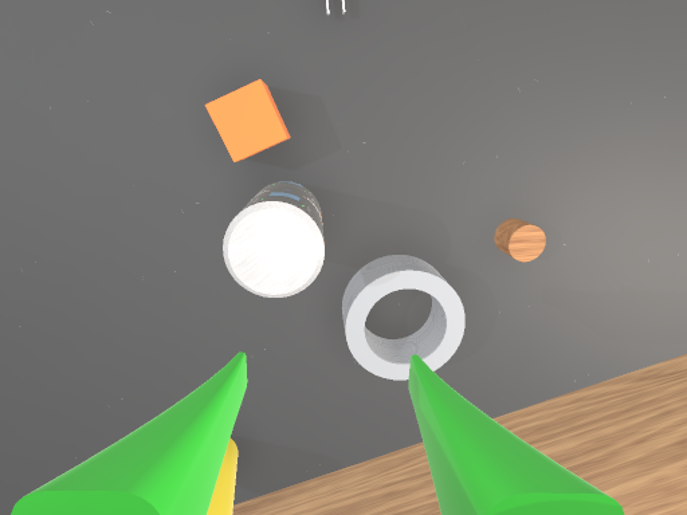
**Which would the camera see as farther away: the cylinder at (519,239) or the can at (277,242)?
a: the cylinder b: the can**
a

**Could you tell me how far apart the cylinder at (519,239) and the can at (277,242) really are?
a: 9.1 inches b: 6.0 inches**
a

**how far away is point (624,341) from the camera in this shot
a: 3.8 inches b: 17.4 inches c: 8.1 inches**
b

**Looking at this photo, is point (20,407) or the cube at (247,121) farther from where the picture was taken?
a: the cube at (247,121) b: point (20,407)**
b

